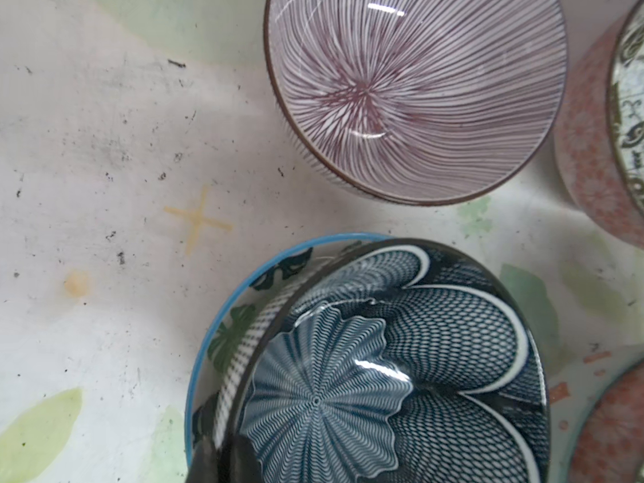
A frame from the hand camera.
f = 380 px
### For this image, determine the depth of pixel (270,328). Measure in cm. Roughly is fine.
10

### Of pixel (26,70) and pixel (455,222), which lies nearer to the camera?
pixel (26,70)

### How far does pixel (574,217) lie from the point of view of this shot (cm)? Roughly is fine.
24

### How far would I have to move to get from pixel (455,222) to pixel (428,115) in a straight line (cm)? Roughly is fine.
5

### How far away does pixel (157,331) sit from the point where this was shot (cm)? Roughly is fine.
17

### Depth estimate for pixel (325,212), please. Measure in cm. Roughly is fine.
20

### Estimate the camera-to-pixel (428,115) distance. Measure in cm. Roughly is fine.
20

